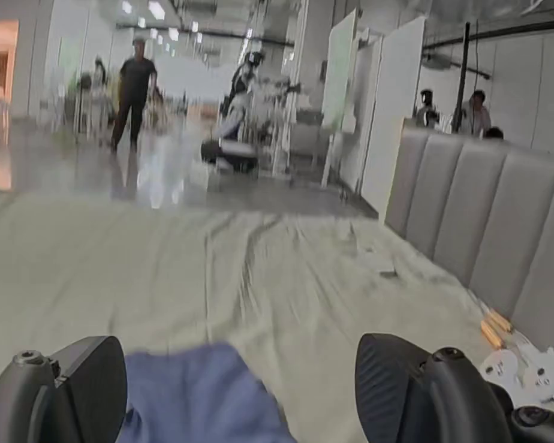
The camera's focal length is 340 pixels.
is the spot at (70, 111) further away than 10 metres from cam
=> no
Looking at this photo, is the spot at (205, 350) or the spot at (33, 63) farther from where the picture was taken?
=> the spot at (33, 63)
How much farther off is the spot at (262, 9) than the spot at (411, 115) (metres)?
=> 4.11 metres
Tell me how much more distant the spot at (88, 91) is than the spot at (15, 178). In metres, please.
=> 2.48 metres
